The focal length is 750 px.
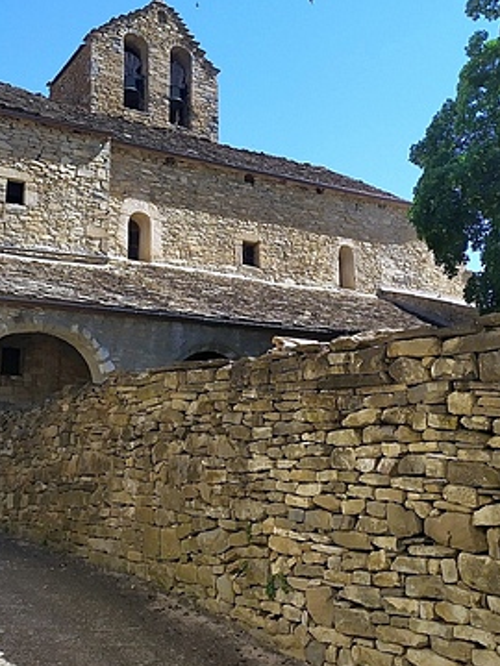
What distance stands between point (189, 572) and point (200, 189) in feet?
45.4

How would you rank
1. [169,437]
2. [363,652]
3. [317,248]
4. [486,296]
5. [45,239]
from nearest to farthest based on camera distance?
[363,652] < [169,437] < [486,296] < [45,239] < [317,248]

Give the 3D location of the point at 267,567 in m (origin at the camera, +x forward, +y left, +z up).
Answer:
(5.53, -0.12, -1.66)

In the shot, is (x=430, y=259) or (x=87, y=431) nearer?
(x=87, y=431)

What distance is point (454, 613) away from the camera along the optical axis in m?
4.10

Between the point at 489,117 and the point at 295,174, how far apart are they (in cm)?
869

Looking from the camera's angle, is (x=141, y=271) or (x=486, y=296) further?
(x=141, y=271)

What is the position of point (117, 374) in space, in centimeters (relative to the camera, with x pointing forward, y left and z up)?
(762, 133, -41)

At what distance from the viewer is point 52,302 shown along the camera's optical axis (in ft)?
44.6

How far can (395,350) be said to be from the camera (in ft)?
15.1

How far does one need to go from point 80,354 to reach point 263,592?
10.5 meters

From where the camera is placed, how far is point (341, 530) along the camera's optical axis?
488 cm

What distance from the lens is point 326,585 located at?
4979mm

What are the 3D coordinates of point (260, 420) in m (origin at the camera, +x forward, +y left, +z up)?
(5.67, -0.08, -0.65)

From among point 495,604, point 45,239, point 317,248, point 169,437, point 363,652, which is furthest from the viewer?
point 317,248

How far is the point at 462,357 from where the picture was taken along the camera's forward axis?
4.13 metres

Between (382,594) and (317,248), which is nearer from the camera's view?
(382,594)

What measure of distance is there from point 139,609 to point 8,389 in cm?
1024

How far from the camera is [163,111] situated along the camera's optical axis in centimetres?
2088

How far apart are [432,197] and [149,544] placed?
27.9ft

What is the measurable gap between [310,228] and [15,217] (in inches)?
319

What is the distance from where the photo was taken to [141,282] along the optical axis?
16411 mm

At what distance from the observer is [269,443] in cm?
559
